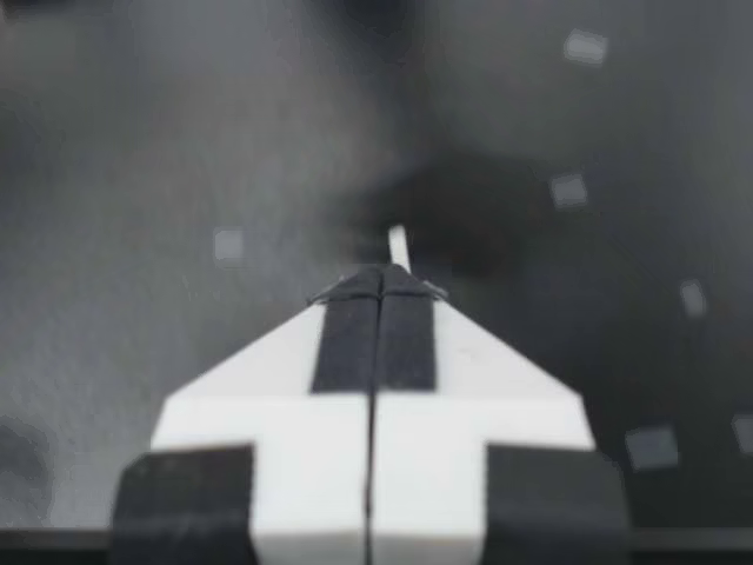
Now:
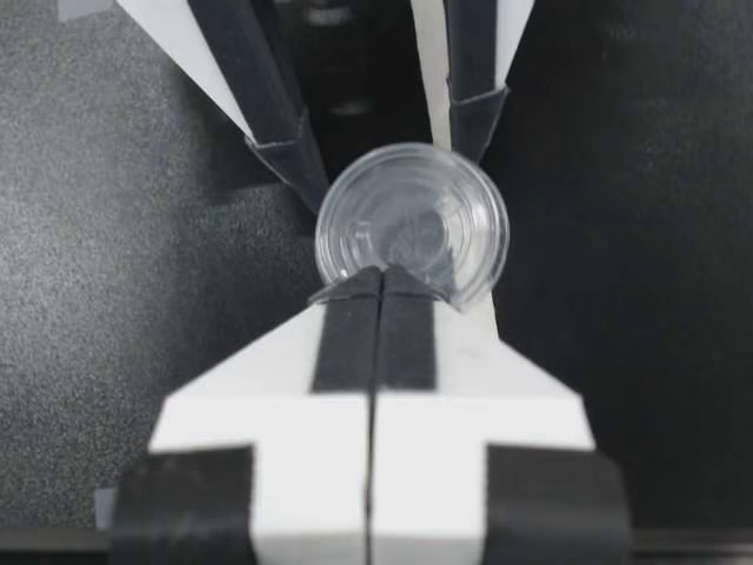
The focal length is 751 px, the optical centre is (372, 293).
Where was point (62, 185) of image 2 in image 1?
[207, 331]
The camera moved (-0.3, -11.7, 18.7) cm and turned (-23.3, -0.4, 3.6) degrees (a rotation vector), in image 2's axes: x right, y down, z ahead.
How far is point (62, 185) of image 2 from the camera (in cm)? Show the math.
Same point in image 1: (207, 331)
Lens distortion: small
With the camera's turn undone = (207, 331) rotated by (23.3, 0.4, -3.6) degrees = (195, 25)
Shift in y = 25 − 185 = -160 px
Pixels from centre = 25 − 293 = -268 px
Depth = (focal length × move down − pixels from centre × move ahead) / shift = (751 × (-11.7) − (-268) × 18.7) / (-160) = (-8786.7 − (-5011.6)) / (-160) = -3775.1 / (-160) = 23.6 cm
